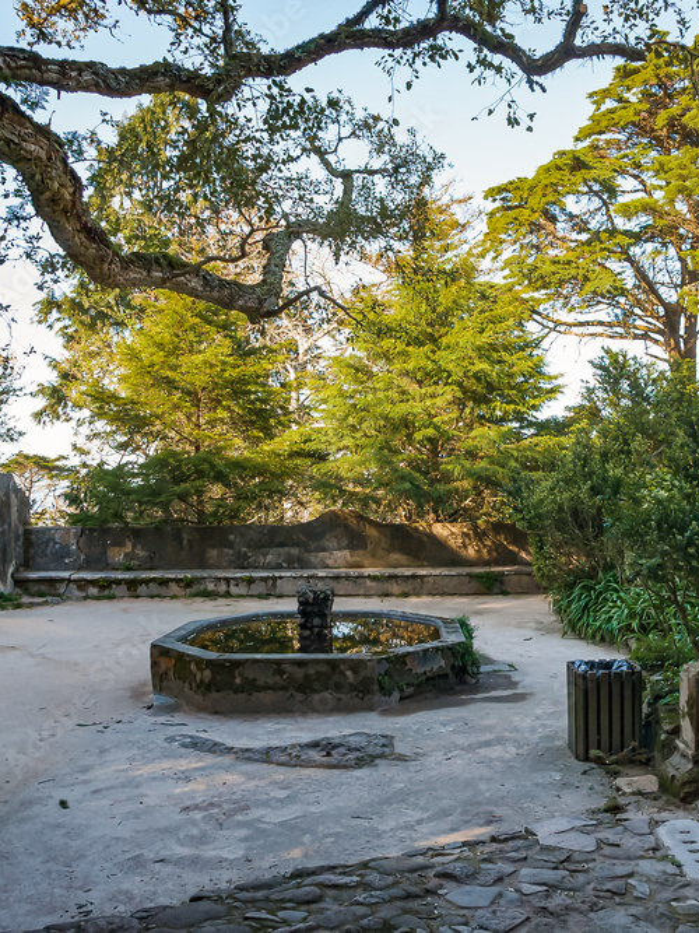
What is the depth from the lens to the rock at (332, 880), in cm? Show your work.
Edge pixels: (305, 880), (360, 880)
True span across the view ≈ 26.0 cm
Span in pixels = 360 − 305 = 55 px
Focal length ≈ 850 px
Distance = focal length × true span ÷ span in pixels = 850 × 26.0 ÷ 55 = 401.8 cm
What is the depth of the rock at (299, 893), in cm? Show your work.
Edge pixels: (268, 898), (322, 893)
True span across the view ≈ 24.6 cm
Span in pixels = √((322 − 268)² + (898 − 893)²) = 54 px
Distance = focal length × true span ÷ span in pixels = 850 × 24.6 ÷ 54 = 387.2 cm
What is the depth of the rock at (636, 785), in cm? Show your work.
Edge pixels: (613, 786), (659, 784)
True span across the view ≈ 28.2 cm
Span in pixels = √((659 − 613)² + (786 − 784)²) = 46 px
Distance = focal length × true span ÷ span in pixels = 850 × 28.2 ÷ 46 = 521.1 cm
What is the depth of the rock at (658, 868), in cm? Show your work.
Edge pixels: (634, 869), (682, 872)
True span across the view ≈ 23.1 cm
Span in pixels = √((682 − 634)² + (872 − 869)²) = 48 px
Distance = focal length × true span ÷ span in pixels = 850 × 23.1 ÷ 48 = 409.1 cm
